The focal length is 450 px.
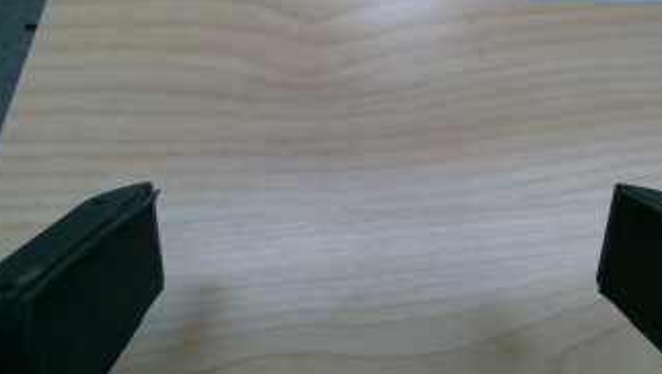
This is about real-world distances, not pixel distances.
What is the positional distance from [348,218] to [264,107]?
4.5 centimetres

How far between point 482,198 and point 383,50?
0.199ft

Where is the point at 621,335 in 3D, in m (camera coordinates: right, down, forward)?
(0.074, 0.038, 0.112)

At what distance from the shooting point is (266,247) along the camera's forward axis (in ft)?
0.392

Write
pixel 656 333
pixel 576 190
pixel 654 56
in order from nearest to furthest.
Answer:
pixel 656 333 < pixel 576 190 < pixel 654 56

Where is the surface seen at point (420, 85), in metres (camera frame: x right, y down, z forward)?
(0.029, -0.033, 0.145)

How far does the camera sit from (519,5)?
6.43 inches

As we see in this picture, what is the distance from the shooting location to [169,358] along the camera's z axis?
107mm

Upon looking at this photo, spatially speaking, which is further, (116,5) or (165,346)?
(116,5)

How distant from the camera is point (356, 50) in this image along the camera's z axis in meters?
0.151

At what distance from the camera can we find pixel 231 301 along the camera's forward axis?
0.113m

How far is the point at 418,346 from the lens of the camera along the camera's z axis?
11.0 cm

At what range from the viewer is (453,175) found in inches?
5.15

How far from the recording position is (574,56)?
15.3 centimetres

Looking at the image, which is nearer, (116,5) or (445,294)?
(445,294)

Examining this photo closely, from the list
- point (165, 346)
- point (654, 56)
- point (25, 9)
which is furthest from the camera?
point (25, 9)

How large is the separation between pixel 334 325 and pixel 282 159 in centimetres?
4.9

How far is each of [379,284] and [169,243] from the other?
56 mm

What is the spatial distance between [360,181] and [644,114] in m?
0.098

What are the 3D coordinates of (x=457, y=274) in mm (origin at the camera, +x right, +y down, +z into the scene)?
(33, 23, 118)

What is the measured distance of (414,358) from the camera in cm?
10.9

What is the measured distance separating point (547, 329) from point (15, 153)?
6.06 inches

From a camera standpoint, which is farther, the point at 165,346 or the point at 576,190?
the point at 576,190
